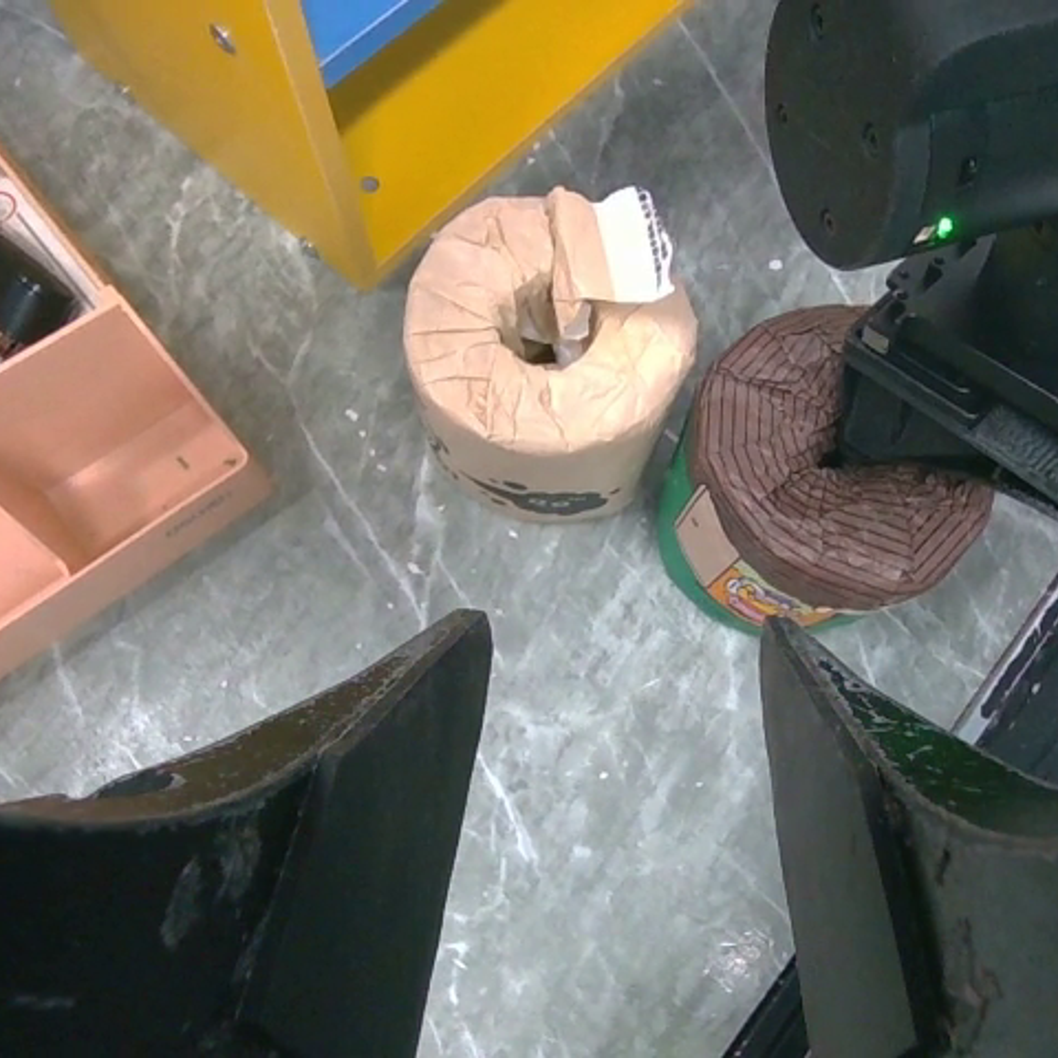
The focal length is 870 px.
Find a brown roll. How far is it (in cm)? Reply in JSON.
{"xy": [851, 538], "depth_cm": 30.4}
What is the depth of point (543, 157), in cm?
47.2
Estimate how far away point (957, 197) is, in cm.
16.2
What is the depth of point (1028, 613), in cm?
44.8
